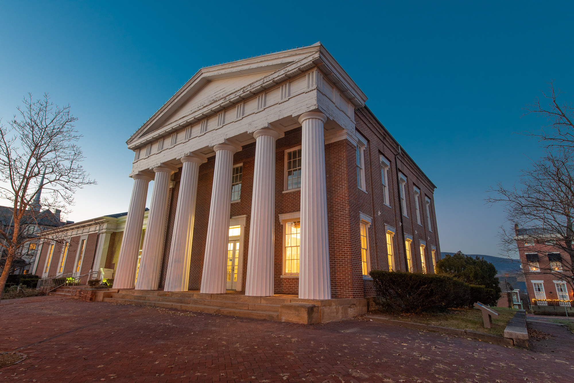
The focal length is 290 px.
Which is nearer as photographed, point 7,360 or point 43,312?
point 7,360

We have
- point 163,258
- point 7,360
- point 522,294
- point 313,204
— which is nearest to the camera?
point 7,360

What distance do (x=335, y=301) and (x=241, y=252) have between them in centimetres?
650

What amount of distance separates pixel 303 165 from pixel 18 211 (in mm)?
9599

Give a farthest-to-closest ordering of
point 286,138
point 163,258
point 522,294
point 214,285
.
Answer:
point 522,294
point 163,258
point 286,138
point 214,285

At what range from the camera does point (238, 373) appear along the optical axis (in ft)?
14.0

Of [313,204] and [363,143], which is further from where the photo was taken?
[363,143]

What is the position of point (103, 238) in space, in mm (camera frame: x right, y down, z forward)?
(-17272, 4375, 27391)

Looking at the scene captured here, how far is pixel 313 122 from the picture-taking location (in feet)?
35.9

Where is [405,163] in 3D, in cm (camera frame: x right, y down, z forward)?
(849, -200, 2092)

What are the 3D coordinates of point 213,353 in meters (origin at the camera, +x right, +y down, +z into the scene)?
(-1.31, 2.90, 5.21)

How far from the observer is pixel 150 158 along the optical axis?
682 inches

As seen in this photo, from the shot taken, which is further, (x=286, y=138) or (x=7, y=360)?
(x=286, y=138)

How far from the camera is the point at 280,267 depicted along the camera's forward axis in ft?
41.9

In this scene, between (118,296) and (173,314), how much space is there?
6.29 metres

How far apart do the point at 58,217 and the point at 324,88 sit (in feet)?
39.5

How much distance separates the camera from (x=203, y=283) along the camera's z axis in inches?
468

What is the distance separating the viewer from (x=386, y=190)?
16703 millimetres

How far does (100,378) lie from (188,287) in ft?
35.9

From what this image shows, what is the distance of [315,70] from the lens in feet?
37.1

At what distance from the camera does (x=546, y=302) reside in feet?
119

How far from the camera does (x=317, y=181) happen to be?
404 inches

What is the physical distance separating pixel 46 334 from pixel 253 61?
12315 millimetres
